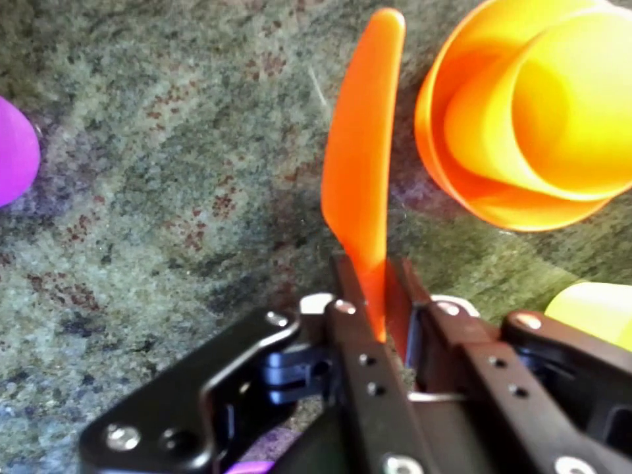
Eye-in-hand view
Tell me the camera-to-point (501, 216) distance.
Approximately 25.7 centimetres

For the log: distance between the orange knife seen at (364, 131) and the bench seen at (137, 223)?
Approximately 15.6 centimetres

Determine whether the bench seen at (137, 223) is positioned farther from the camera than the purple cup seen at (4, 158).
Yes

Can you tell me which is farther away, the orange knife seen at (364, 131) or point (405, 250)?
Point (405, 250)

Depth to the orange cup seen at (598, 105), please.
Approximately 25.1 centimetres

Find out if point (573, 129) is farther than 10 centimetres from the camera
Yes

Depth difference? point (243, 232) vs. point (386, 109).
Approximately 11.9 centimetres

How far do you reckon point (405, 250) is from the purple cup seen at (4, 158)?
Approximately 21.2 centimetres

